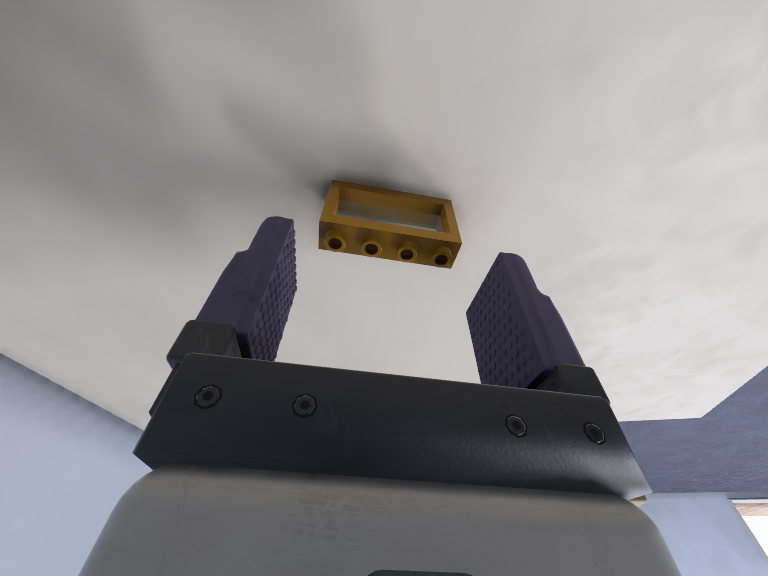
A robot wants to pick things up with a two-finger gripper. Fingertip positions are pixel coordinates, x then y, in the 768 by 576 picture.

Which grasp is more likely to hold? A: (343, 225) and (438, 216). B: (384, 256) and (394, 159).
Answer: B

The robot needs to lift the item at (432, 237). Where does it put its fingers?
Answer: [[315, 241], [475, 179]]

